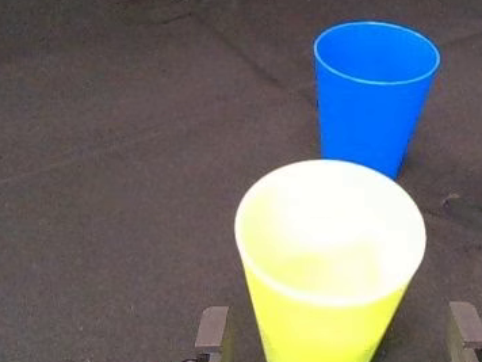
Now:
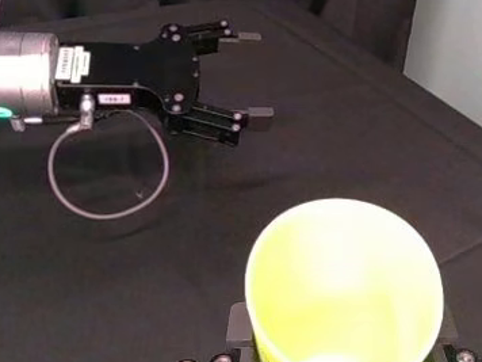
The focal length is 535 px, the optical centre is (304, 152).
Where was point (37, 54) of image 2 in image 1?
out of view
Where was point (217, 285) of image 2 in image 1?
[253, 51]
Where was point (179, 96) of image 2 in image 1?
out of view
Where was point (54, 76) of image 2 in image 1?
out of view
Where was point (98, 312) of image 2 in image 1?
[151, 66]
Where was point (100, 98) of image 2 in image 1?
out of view
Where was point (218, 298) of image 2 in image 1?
[256, 59]
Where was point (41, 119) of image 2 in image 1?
out of view
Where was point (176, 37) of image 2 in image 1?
out of view
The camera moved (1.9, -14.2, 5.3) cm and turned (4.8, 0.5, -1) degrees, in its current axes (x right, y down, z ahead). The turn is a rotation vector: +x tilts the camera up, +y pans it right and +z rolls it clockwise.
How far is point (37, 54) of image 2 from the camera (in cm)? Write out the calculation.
Match in image 1: out of view, so can't triangulate
Estimated depth ~ 34.8 cm
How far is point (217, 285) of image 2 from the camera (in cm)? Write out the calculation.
Match in image 1: (253, 51)
Lens distortion: small
With the camera's turn undone = (253, 51) rotated by (-4.8, -0.5, 1) degrees = (250, 96)
Shift in y = 96 - 285 = -189 px
Pixels from centre = 96 - 152 = -56 px
Depth = (focal length * move down - pixels from centre * move ahead) / shift = (535 * (-14.2) - (-56) * 5.3) / (-189) = (-7597 - (-296.8)) / (-189) = -7300.2 / (-189) = 38.6 cm
